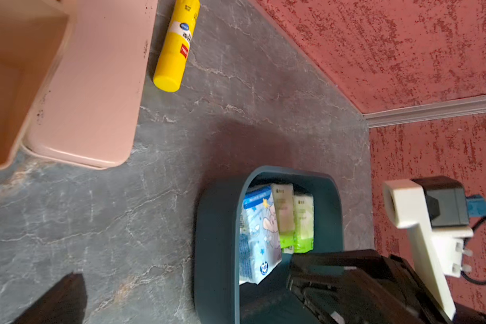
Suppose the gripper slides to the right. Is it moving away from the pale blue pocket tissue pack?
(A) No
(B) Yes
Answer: (A)
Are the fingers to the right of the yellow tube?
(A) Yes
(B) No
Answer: (A)
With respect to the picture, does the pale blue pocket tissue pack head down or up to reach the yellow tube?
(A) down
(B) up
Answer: (B)
